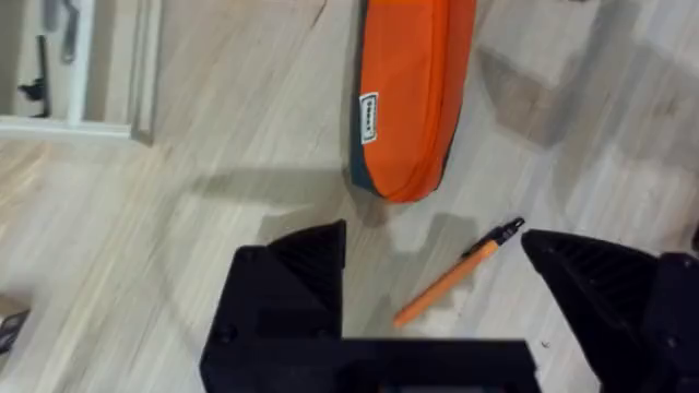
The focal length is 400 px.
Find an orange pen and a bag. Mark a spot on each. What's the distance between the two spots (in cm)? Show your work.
Orange pen: at (459, 272), depth: about 34.6 cm
Bag: at (410, 98), depth: about 26.8 cm
Difference in the image plane: about 14.2 cm
Depth difference = 34.6 - 26.8 = 7.8 cm
Total distance = sqrt(difference in the image plane^2 + depth difference^2) = sqrt(14.2^2 + 7.8^2) = 16.2 cm
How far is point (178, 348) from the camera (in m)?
0.33
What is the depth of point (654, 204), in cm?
37.4
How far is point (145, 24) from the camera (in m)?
0.32
